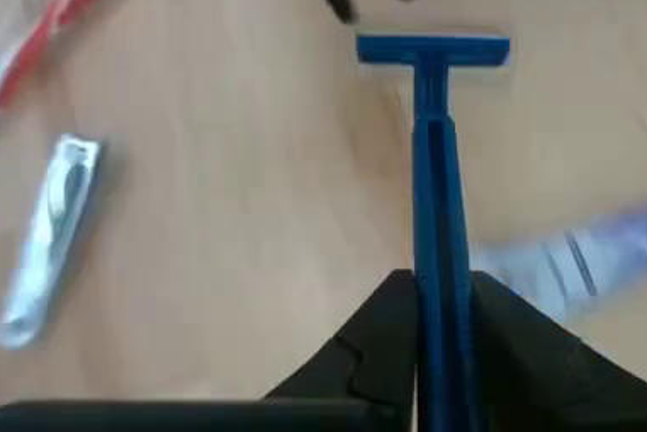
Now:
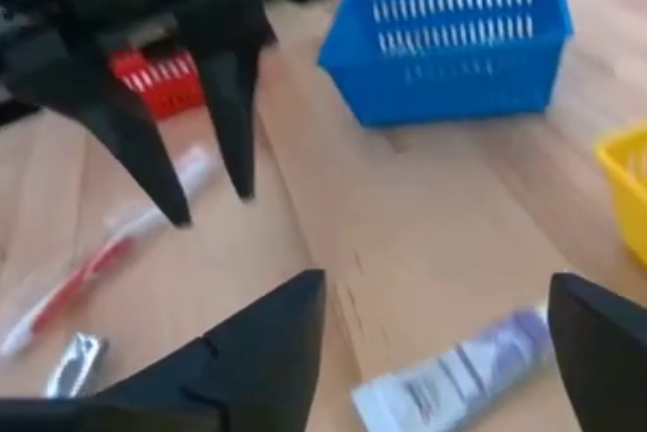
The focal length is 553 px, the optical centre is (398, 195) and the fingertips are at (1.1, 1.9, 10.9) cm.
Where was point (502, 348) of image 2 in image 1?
[627, 252]
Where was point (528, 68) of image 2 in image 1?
out of view
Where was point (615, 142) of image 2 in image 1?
out of view
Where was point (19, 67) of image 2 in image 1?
out of view
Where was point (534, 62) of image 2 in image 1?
out of view
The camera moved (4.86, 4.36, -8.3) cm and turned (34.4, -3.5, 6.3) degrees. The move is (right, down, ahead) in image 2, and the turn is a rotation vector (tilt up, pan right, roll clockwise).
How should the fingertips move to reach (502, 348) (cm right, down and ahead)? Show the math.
In image 1: (627, 252)
Lens distortion: small
With the camera's turn undone = (627, 252) rotated by (-34.4, 3.5, -6.3) degrees = (771, 631)
Disparity in y = 631 - 348 = 283 px
Pixels from centre = 631 - 195 = 436 px
Depth = (focal length * move down - pixels from centre * move ahead) / disparity = (553 * 4.36 - 436 * (-8.3)) / 283 = (2411.08 - (-3618.8)) / 283 = 6029.88 / 283 = 21.3 cm
Right of the camera = (x - centre x) * depth / focal length = (502 - 398) * 21.3 / 553 = 4.0 cm
Down from the camera = (y - centre y) * depth / focal length = (348 - 195) * 21.3 / 553 = 5.9 cm
From the fingertips = (right, down, depth) - fingertips = (4.0, 5.9, 21.3) - (1.1, 1.9, 10.9) = (2.9, 4.0, 10.4) cm
Between the fingers? no
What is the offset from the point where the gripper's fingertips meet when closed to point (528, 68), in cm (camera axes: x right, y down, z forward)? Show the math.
In image 1: out of view, so can't triangulate
Depth: about 32.2 cm
Right of the camera = (x - centre x) * depth / focal length = (528 - 398) * 32.2 / 553 = 7.6 cm
Down from the camera = (y - centre y) * depth / focal length = (68 - 195) * 32.2 / 553 = -7.4 cm
From the fingertips = (right, down, depth) - fingertips = (7.6, -7.4, 32.2) - (1.1, 1.9, 10.9) = (6.5, -9.3, 21.3) cm
Between the fingers? no
